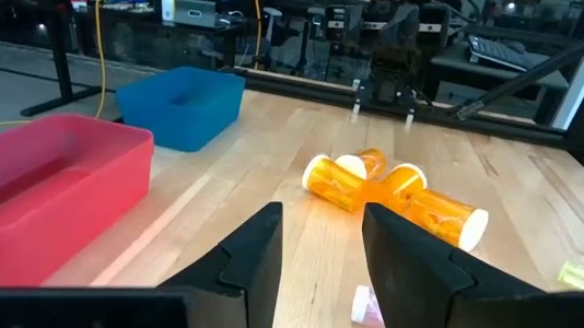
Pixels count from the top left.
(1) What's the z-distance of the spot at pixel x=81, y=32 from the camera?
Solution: The depth is 3287 mm.
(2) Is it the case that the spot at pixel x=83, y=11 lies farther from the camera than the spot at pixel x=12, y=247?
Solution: Yes
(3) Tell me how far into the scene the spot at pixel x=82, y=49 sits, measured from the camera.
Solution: 3360 mm from the camera.
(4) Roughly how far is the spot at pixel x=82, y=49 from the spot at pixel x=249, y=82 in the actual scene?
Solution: Estimated: 3320 mm.
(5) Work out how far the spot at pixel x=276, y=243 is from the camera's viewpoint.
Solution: The spot at pixel x=276, y=243 sits about 90 mm away.
